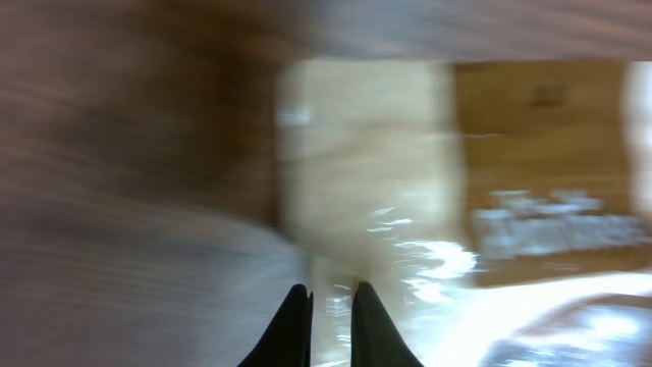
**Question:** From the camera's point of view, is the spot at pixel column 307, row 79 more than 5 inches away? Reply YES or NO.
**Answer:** NO.

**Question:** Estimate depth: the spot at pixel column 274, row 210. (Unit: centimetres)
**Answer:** Approximately 10.6 centimetres.

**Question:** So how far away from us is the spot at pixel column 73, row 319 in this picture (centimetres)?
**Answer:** Approximately 11.0 centimetres.

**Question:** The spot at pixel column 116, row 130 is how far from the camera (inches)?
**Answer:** Approximately 3.6 inches.

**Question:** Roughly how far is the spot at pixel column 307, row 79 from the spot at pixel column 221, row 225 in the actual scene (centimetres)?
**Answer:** Approximately 5.3 centimetres.

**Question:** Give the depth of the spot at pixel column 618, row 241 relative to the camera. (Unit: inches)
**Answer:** Approximately 5.0 inches.

